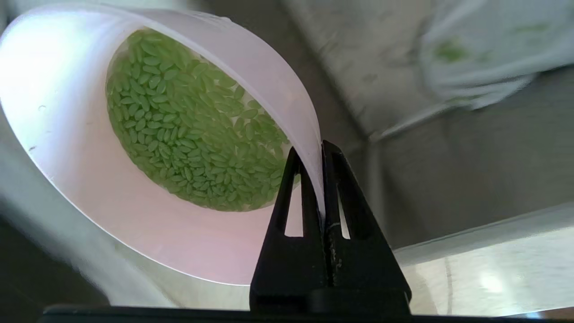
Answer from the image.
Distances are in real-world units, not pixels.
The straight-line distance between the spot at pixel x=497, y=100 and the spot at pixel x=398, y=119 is 11 centimeters.
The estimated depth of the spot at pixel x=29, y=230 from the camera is 31 centimeters.
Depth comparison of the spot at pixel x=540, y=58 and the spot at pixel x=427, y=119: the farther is the spot at pixel x=427, y=119.
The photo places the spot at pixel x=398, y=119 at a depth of 39 centimeters.
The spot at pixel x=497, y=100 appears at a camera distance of 34 centimeters.
